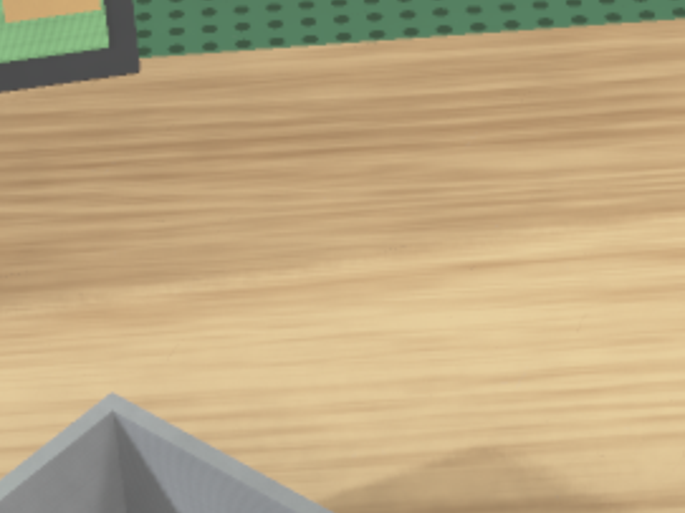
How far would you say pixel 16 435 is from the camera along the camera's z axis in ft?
2.37

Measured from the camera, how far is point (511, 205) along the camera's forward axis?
0.82 metres

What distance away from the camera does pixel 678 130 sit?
0.86m

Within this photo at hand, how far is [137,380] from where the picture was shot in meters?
0.74

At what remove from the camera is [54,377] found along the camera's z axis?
747mm

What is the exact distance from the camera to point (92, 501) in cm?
62.8

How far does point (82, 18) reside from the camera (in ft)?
2.05
